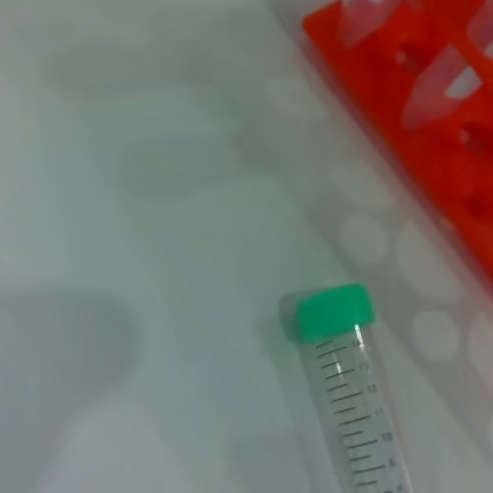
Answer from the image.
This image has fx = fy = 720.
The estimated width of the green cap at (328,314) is 1.2 centimetres.
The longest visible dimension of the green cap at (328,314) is 2.0 centimetres.
